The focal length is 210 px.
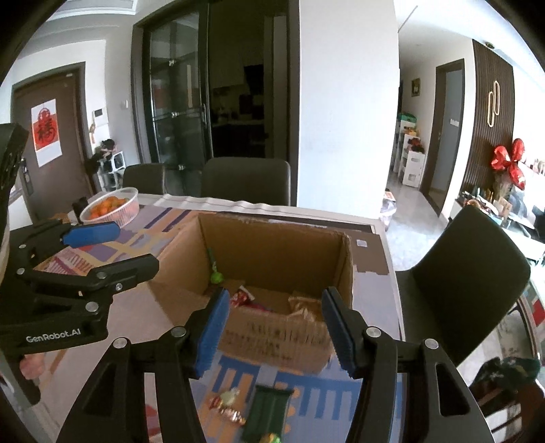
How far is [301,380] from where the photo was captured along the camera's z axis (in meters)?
0.241

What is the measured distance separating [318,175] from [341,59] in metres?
0.787

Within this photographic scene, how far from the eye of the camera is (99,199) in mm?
617

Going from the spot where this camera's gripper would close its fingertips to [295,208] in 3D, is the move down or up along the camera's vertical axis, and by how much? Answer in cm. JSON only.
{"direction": "up", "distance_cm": 11.8}

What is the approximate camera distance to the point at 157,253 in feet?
1.544

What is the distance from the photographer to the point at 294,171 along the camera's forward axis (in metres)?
1.351

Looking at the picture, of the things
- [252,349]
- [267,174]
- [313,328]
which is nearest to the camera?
[313,328]

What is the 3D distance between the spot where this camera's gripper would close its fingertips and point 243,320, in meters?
0.080

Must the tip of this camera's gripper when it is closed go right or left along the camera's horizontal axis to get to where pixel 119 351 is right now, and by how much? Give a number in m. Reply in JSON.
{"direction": "left", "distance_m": 0.062}

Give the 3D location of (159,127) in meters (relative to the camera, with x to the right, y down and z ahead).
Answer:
(-1.082, -0.996, 1.559)

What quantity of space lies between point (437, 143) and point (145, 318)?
3698mm

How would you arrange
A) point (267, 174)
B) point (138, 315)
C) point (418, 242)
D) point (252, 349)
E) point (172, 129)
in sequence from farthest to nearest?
point (418, 242)
point (172, 129)
point (267, 174)
point (138, 315)
point (252, 349)

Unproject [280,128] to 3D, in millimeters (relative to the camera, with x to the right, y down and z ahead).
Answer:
(35, -755, 1369)

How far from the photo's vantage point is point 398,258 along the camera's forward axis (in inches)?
59.65

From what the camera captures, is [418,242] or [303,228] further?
[418,242]

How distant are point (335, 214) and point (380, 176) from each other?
0.822 m

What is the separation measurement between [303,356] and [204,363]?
180 mm

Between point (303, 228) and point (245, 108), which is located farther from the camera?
point (245, 108)

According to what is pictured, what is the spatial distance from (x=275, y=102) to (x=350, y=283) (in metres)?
1.477

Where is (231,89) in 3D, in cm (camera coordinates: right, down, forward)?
(-40.1, -132.0, 154.9)

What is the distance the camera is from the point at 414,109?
2.713 meters

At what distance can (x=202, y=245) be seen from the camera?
1.118 ft

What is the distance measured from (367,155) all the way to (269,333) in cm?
126.6

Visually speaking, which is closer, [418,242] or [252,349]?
[252,349]

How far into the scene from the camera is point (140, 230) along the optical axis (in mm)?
559

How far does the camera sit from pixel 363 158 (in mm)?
1170

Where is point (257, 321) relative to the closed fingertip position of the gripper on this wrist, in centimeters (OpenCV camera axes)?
(-1.8, 4.3, 5.2)
